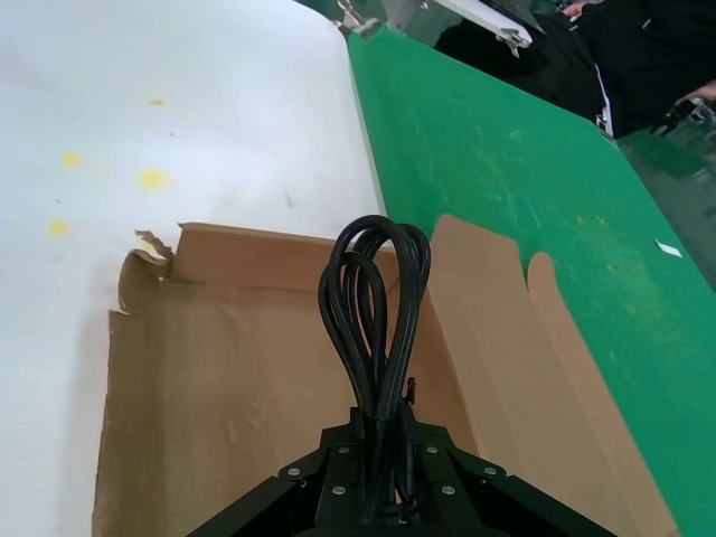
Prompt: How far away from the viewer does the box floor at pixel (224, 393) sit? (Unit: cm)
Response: approximately 26.9cm

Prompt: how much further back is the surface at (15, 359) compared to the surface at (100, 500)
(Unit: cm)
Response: approximately 4.8cm

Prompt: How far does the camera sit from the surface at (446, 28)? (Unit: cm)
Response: approximately 105.2cm

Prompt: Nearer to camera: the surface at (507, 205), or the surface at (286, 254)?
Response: the surface at (286, 254)

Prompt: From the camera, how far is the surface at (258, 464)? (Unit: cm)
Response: approximately 25.7cm

